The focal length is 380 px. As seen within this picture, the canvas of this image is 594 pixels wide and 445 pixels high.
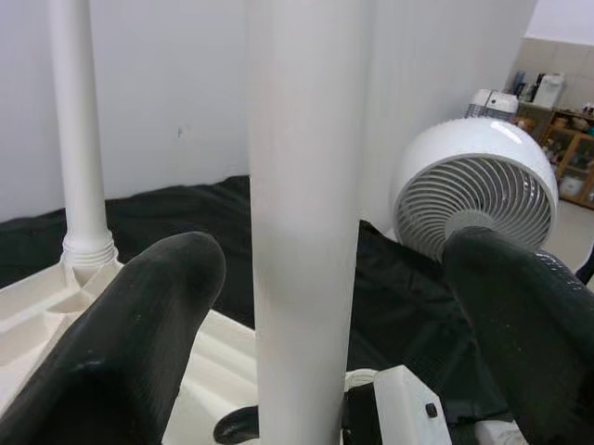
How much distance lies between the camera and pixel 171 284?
0.071m

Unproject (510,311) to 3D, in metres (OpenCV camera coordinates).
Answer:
(0.041, 0.018, 0.071)

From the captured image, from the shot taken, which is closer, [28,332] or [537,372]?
[537,372]

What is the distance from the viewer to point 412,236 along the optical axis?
643mm

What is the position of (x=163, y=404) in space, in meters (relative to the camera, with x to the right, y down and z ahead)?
(-0.024, 0.032, 0.065)

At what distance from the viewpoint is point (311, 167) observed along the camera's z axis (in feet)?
0.287

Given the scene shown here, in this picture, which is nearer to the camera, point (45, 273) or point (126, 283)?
point (126, 283)

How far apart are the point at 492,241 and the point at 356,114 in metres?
0.044

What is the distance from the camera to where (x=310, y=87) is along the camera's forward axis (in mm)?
83

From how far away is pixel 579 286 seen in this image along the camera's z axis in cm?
6.6

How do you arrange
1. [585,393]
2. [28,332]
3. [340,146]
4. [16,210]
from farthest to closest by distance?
[16,210] > [28,332] > [340,146] > [585,393]

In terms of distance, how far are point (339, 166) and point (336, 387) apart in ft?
0.239

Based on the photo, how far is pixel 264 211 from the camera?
0.318ft

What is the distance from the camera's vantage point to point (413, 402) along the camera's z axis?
133 millimetres

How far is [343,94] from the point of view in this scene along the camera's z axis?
0.088 meters

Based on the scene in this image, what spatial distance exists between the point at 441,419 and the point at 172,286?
0.436 feet

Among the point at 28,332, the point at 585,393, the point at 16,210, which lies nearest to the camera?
the point at 585,393

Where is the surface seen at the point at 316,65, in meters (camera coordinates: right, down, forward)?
(0.004, -0.034, 0.081)

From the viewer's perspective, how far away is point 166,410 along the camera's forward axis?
67mm

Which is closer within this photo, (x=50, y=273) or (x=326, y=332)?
(x=326, y=332)

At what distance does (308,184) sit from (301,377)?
0.061 m

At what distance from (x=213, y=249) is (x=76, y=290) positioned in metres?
0.347

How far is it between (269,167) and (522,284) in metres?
0.059
